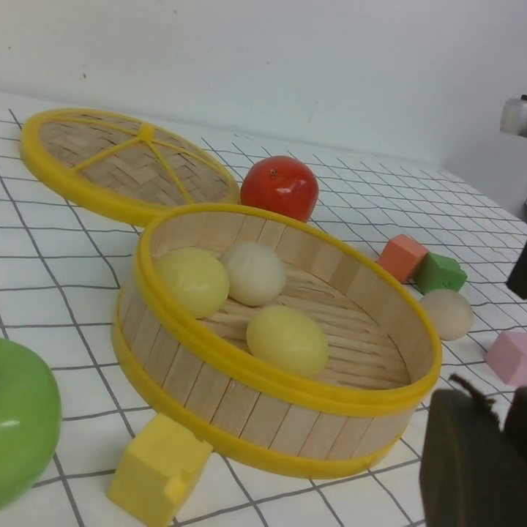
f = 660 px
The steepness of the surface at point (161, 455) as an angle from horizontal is 1 deg.
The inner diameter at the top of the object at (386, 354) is 8 inches.
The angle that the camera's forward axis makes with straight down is 64 deg.
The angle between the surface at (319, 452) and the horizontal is 90 deg.
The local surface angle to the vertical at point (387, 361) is 73 deg.
